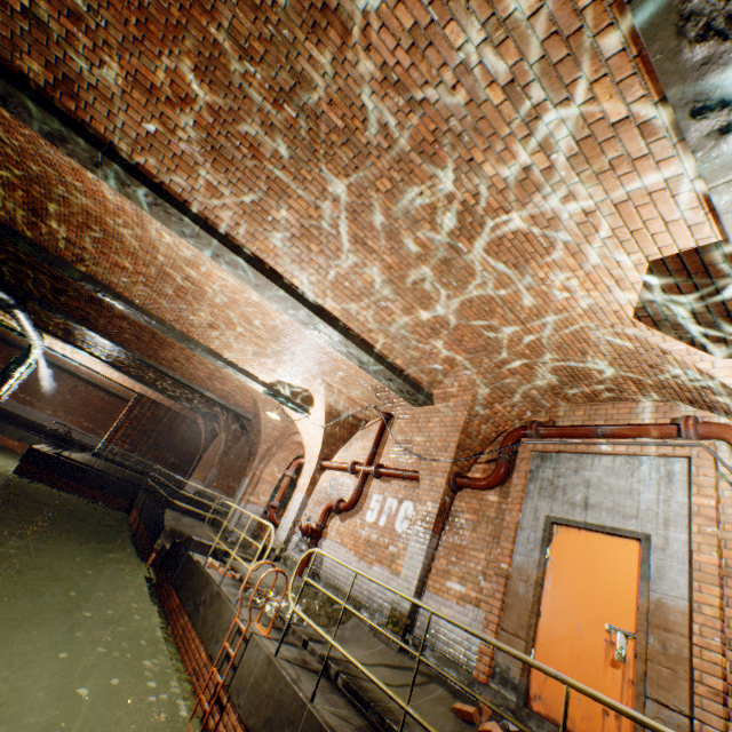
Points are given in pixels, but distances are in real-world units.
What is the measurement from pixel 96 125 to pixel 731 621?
333 inches

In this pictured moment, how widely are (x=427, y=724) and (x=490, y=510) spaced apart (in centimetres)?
354

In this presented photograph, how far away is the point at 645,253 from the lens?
125 inches

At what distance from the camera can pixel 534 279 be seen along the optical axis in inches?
162

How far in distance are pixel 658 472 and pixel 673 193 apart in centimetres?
350

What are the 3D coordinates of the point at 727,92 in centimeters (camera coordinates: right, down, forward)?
(195, -147, 197)

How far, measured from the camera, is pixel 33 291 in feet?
37.1

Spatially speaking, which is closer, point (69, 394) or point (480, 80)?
point (480, 80)

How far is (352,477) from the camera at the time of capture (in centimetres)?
950

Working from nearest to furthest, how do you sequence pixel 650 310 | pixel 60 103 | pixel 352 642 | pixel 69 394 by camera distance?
pixel 650 310 → pixel 60 103 → pixel 352 642 → pixel 69 394

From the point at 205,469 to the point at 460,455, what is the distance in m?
17.9

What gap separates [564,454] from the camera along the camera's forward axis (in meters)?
5.56

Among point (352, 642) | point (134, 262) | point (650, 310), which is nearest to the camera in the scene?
point (650, 310)

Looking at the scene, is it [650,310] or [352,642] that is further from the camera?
[352,642]

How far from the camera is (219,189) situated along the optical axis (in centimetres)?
449

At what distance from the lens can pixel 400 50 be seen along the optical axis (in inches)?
107

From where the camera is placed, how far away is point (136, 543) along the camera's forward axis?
12992 mm

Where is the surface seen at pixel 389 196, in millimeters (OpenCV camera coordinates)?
(250, -1814, 3908)

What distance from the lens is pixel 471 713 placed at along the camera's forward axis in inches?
166

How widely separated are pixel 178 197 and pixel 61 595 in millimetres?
19106

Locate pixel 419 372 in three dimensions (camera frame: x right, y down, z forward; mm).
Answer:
(937, 111, 6449)

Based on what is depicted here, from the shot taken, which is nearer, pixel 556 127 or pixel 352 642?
pixel 556 127

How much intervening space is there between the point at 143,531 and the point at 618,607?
15.0 meters
